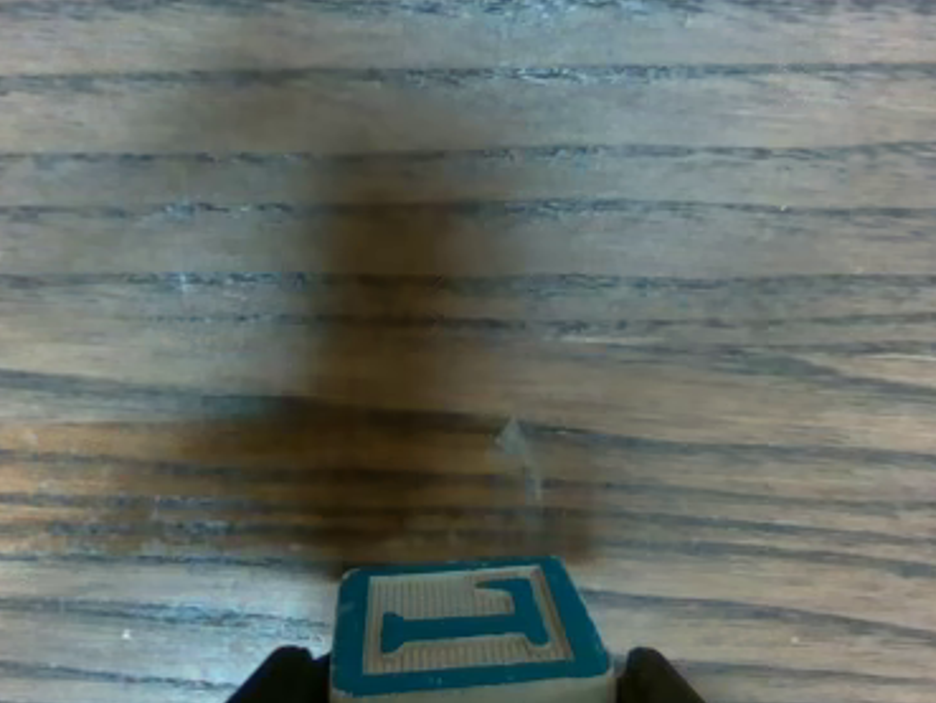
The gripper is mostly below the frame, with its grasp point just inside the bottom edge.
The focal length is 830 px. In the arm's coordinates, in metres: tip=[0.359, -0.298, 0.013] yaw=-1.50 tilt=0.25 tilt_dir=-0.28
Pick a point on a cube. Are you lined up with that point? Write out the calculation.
Cube: pixel (470, 656)
Going straight down, the gripper lands at: (437, 697)
Error right in the image ≈ 0.002 m
Error up in the image ≈ 0.010 m
Image right, in the arm's axes = (cos(yaw), sin(yaw)) = (cos(-1.50), sin(-1.50)) = (0.071, -0.997)
Image up, in the arm's axes = (-sin(yaw), cos(yaw)) = (0.997, 0.071)
Move = error right × image right + error up × image up = 0.002 × (0.071, -0.997) + 0.010 × (0.997, 0.071) = (0.010, -0.001) m
Goal = tip + move = (0.359, -0.298) + (0.010, -0.001) = (0.369, -0.299) m
Length of the move = √(0.010² + (-0.001)²) = 0.010 m
Lined up (within 0.02 m)? 0.010 < 0.02, so yes
